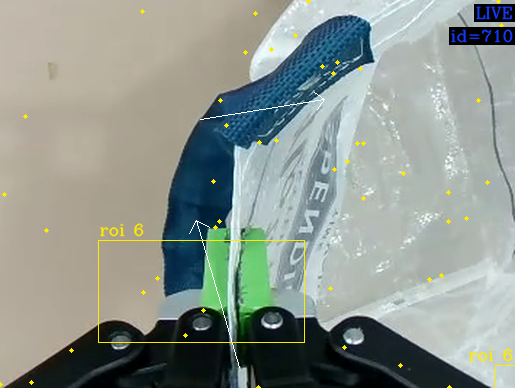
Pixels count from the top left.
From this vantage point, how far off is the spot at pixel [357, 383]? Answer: About 10.4 cm.
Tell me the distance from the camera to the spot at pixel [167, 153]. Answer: About 37.9 cm.
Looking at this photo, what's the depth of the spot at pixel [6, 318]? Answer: About 36.2 cm.
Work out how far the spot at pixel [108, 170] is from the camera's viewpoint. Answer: About 37.1 cm.
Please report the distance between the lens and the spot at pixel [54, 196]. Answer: About 36.4 cm.
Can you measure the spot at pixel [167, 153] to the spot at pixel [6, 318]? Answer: About 17.9 cm.
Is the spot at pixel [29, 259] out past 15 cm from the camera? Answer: Yes.
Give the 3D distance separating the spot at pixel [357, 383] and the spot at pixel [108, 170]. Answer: About 30.2 cm.
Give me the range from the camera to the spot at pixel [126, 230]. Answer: About 37.7 cm.
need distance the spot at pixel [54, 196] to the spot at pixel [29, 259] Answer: About 5.1 cm.
